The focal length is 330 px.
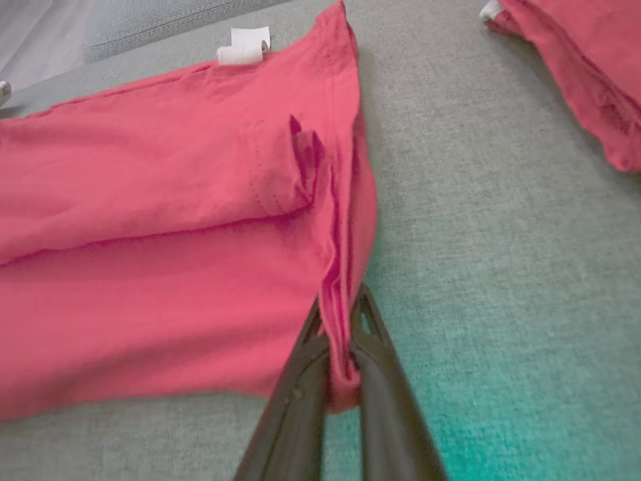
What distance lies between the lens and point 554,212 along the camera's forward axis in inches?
4.50

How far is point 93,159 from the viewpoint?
7.67 inches

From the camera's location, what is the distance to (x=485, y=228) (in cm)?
11.7

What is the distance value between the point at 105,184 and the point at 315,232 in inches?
4.82

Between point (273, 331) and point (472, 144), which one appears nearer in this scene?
point (273, 331)

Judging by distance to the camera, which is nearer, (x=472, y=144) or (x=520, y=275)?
(x=520, y=275)

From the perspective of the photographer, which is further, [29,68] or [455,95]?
[29,68]

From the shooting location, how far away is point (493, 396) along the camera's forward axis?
0.296 ft

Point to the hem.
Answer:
(339,334)

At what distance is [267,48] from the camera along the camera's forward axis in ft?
0.718

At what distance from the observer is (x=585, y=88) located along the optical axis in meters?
0.122

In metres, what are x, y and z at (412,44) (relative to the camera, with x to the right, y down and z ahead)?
(0.051, -0.108, 0.187)

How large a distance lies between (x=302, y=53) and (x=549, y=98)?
0.128 m

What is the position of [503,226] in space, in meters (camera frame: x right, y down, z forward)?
(0.066, -0.005, 0.116)

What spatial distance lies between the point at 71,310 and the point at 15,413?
1.67 inches

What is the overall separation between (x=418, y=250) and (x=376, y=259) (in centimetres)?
1.6

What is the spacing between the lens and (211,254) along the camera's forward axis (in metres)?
0.140

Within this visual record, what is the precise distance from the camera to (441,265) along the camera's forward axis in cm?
11.3
